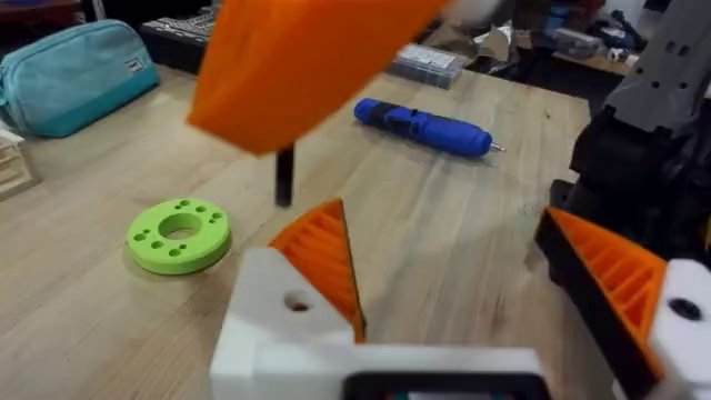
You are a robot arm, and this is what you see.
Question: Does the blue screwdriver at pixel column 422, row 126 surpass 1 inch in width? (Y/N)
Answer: Y

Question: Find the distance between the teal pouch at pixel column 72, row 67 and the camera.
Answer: 0.508 metres or so.

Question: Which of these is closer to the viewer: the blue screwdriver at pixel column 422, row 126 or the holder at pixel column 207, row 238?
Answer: The holder, it seems.

